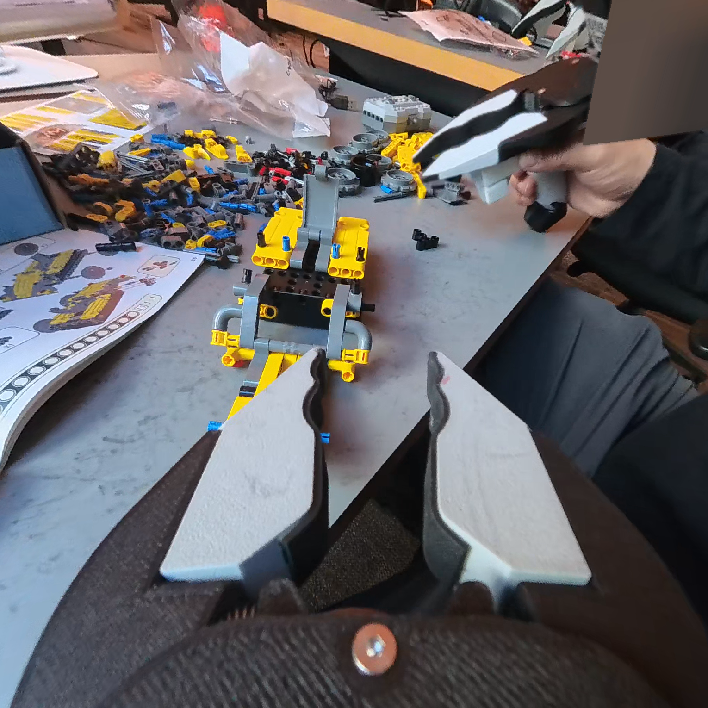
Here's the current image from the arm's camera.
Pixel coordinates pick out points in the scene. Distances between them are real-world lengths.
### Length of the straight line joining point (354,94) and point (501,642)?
81.7 centimeters.

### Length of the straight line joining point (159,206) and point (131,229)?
4.5 centimeters.

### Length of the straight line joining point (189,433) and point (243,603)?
14.0 centimeters.

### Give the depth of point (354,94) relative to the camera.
70.3 centimeters.

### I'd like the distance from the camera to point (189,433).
18.7 centimeters.

